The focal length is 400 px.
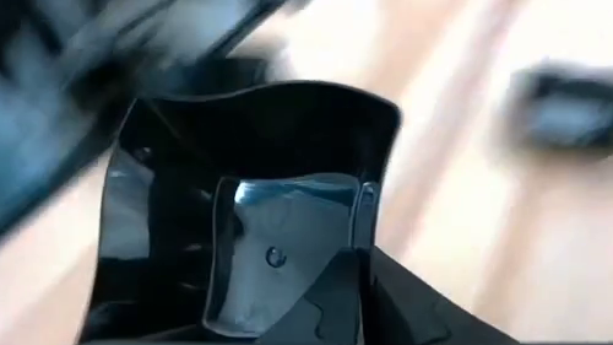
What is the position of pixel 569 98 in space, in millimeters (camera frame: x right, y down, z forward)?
(155, -43, 231)

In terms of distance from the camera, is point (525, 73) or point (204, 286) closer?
point (204, 286)

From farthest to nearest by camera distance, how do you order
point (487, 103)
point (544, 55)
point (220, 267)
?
point (544, 55) > point (487, 103) > point (220, 267)

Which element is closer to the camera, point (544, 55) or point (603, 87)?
point (603, 87)

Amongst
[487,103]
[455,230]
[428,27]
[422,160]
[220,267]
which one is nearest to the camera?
[220,267]

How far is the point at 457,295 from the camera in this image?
0.166m

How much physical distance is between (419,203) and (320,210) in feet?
0.284

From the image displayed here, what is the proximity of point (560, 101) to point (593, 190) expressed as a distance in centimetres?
6.2

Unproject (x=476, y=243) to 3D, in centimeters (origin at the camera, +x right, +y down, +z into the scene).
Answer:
(7.9, 3.3, 18.1)

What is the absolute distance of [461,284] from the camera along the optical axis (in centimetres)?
16.9

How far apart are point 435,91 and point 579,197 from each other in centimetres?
10.4

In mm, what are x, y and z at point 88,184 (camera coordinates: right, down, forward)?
(-125, 7, 229)

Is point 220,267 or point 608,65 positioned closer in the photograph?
point 220,267

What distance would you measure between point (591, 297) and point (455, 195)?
7.2cm

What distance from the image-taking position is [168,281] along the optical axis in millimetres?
142

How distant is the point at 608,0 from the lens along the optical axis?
312 millimetres

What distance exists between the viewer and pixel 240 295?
0.133 m

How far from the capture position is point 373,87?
0.265 metres

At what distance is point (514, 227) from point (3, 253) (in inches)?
10.10

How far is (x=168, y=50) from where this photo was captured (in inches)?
10.53

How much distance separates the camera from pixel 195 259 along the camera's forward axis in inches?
5.72

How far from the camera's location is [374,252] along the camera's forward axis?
0.099 meters

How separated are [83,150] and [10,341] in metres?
0.114
